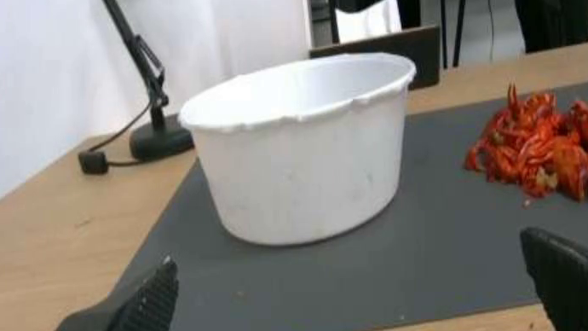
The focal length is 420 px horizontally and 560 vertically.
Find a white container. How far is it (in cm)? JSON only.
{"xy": [299, 141], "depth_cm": 32.5}
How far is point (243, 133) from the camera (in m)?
0.33
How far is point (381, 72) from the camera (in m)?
0.47
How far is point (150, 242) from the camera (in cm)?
42.0
